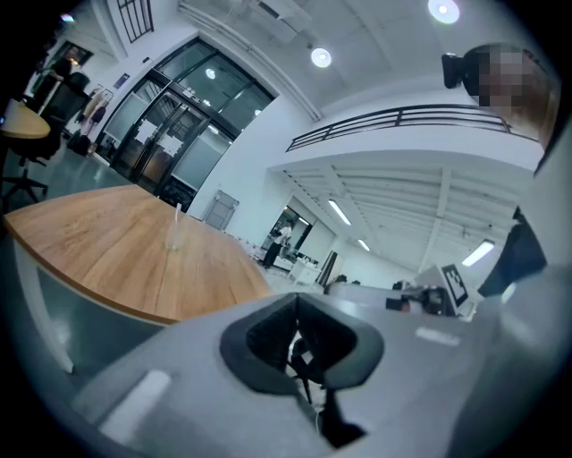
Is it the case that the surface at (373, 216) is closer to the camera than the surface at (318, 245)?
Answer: Yes
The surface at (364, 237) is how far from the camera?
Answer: Roughly 4.62 meters.
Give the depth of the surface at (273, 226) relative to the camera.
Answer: 4.08 meters, roughly.
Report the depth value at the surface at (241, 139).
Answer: It's about 3.02 meters away.
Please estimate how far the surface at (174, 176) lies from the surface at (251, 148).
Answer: I'd say 2.07 meters.
